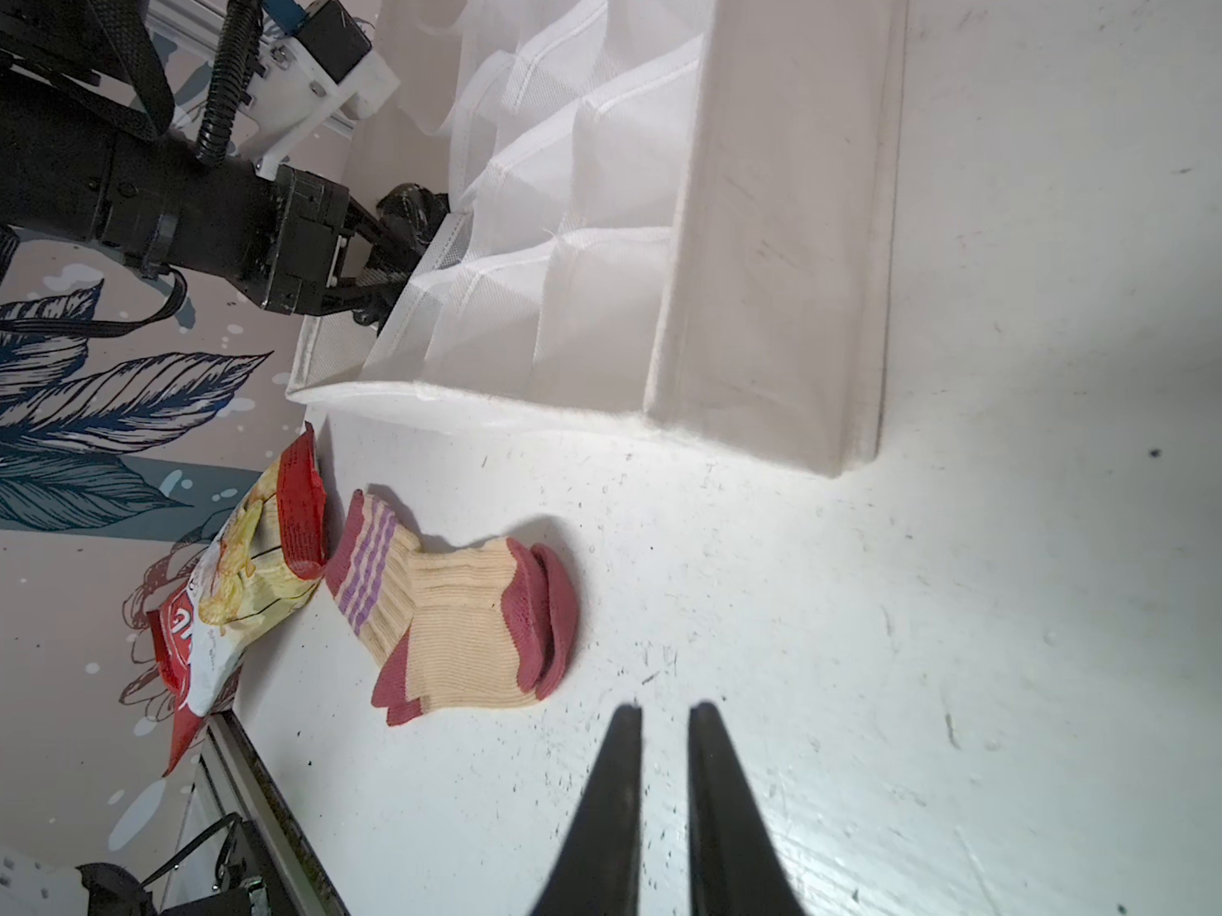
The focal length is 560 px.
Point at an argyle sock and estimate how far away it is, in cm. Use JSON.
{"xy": [464, 621], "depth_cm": 32.7}
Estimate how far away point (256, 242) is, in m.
0.28
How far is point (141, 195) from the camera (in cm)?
24.1
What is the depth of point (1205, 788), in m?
0.13
